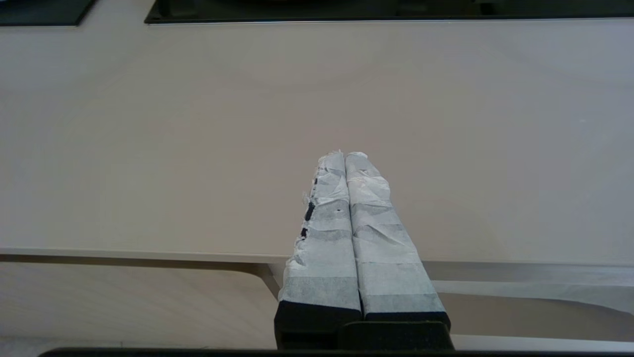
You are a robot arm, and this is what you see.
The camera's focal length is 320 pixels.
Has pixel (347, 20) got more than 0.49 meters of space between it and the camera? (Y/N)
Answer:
N
